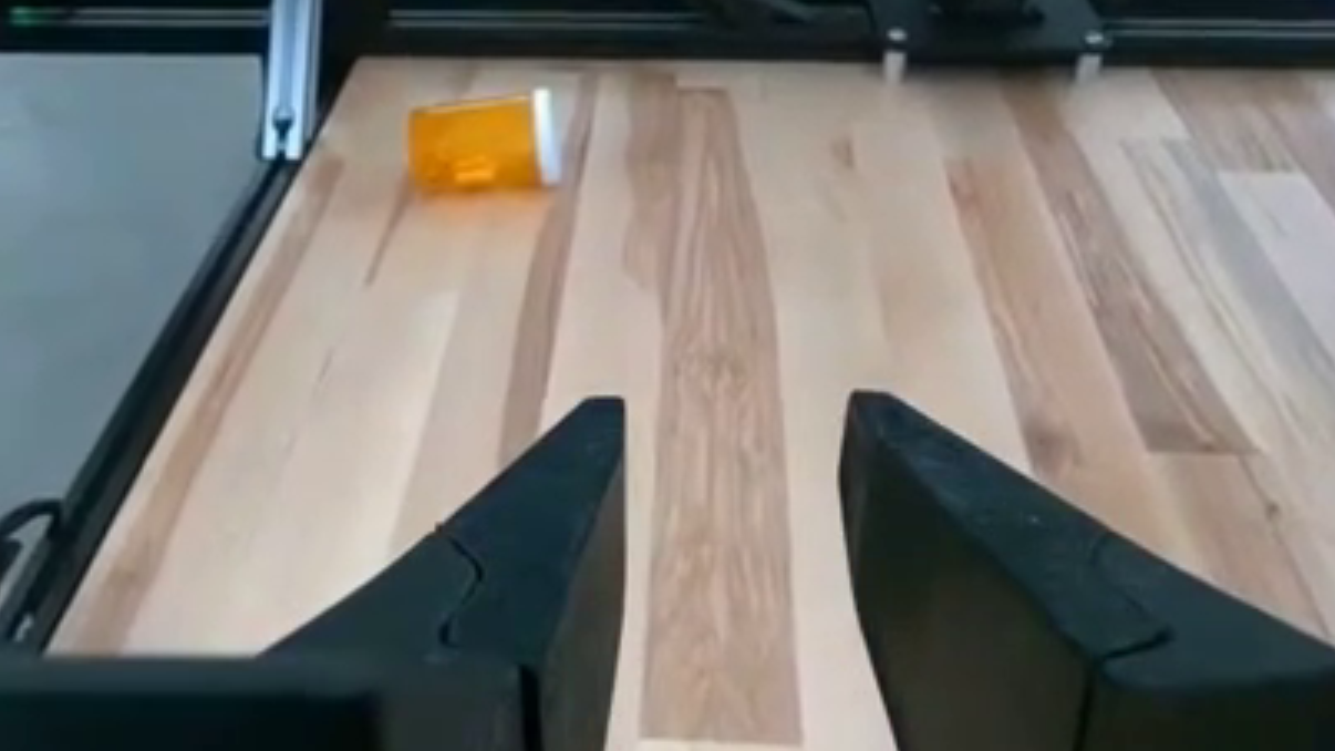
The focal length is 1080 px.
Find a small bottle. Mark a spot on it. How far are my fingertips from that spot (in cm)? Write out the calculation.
Where the fingertips would meet: pixel (737, 440), depth ≈ 10.9 cm
Small bottle: pixel (483, 147), depth ≈ 50.7 cm
Forward = object depth - fingertip depth = 50.7 - 10.9 = 39.8 cm
Right of the fingertips ≈ -8.1 cm
Down from the fingertips ≈ -7.0 cm
Total distance = √(forward² + right² + down²) = √(39.8² + (-8.1)² + (-7.0)²) = 41.2 cm
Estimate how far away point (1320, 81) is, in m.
0.591
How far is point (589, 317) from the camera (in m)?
0.449
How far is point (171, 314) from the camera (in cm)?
45.3
